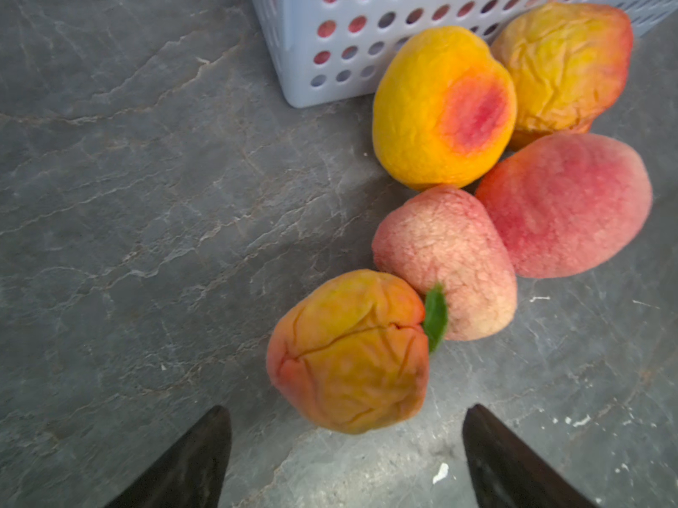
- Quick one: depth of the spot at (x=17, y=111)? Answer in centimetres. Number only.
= 14.8
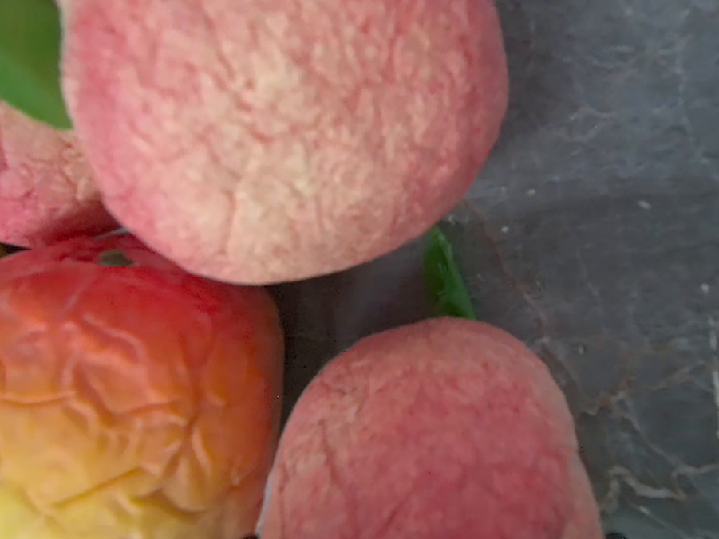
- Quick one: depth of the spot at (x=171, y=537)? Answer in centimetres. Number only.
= 9.3
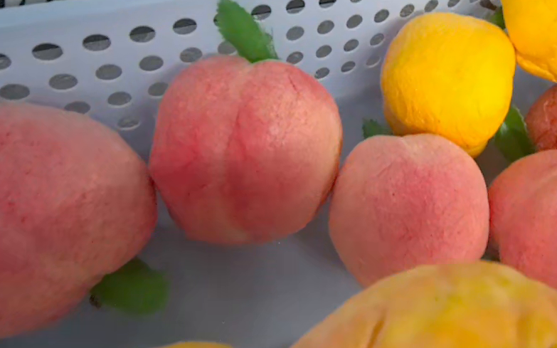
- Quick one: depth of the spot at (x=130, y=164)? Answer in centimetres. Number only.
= 19.6
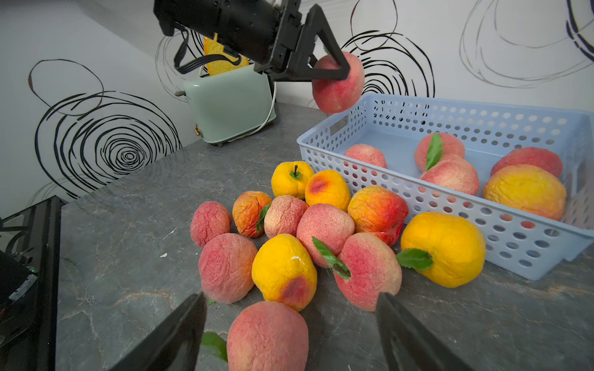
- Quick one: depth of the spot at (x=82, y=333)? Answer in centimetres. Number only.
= 25.6
